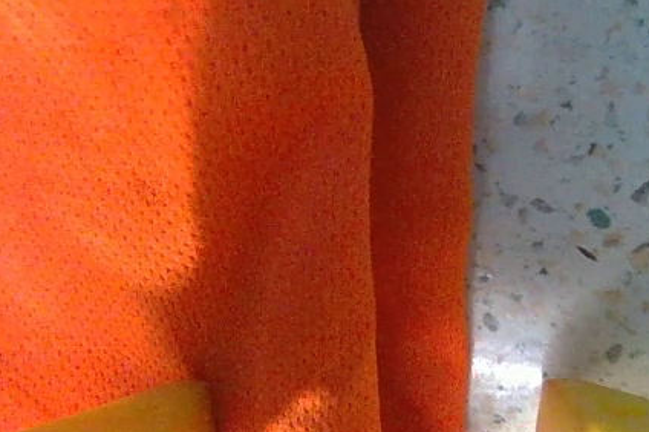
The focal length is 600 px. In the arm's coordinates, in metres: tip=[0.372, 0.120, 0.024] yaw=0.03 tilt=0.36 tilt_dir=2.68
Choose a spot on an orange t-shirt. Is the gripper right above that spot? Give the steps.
Orange t-shirt: pixel (178, 40)
Spot straight below the gripper: (375, 411)
Offset right in the image ≈ -0.028 m
Offset up in the image ≈ 0.056 m
Image right, in the arm's axes = (cos(yaw), sin(yaw)) = (cos(0.03), sin(0.03)) = (1.000, 0.030)
Image up, in the arm's axes = (-sin(yaw), cos(yaw)) = (-0.030, 1.000)
Move = offset right * image right + offset up * image up = -0.028 * (1.000, 0.030) + 0.056 * (-0.030, 1.000) = (-0.030, 0.055) m
Goal = tip + move = (0.372, 0.120) + (-0.030, 0.055) = (0.342, 0.175) m
Distance to move = sqrt((-0.030)^2 + 0.055^2) = 0.063 m
Lined up (within 0.02 m)? 0.063 >= 0.02, so no
